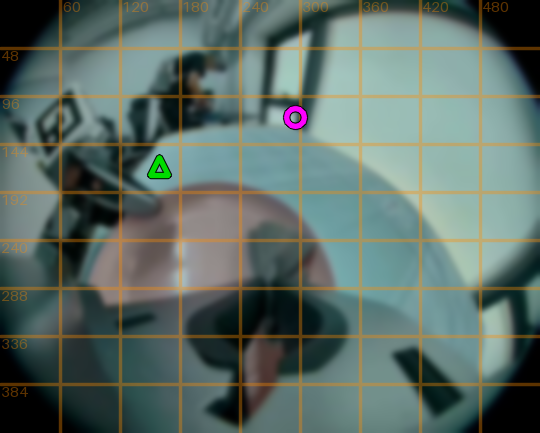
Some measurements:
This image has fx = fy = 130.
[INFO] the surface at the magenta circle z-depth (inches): 42.2
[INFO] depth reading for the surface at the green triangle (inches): 10.4
